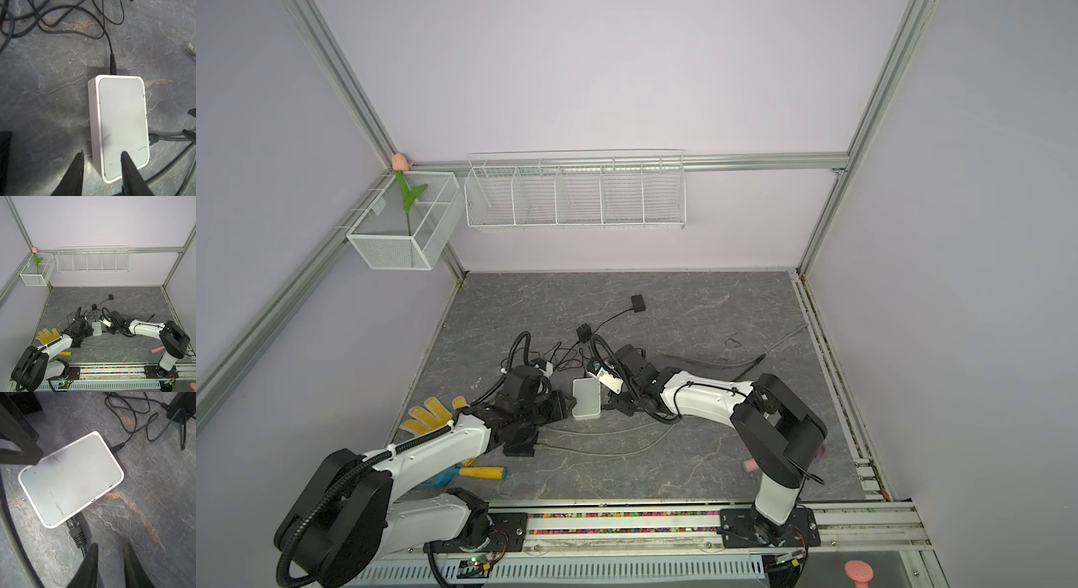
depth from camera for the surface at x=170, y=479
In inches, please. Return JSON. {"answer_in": 6.2}
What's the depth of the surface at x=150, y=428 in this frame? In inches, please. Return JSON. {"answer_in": 6.6}
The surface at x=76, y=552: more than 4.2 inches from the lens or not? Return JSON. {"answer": true}
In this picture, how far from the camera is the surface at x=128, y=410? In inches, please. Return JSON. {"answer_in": 6.7}
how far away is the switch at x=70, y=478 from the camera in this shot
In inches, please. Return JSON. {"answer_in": 5.1}
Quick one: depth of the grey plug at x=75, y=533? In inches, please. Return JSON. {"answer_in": 5.3}
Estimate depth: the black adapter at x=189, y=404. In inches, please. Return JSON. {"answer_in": 5.4}
